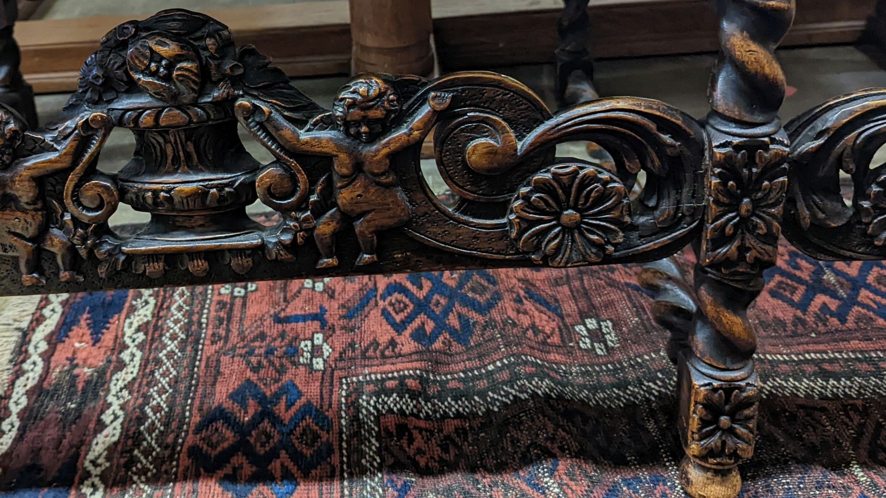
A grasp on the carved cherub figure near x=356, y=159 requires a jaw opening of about 11.6cm.
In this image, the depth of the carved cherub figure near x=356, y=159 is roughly 73.5cm.
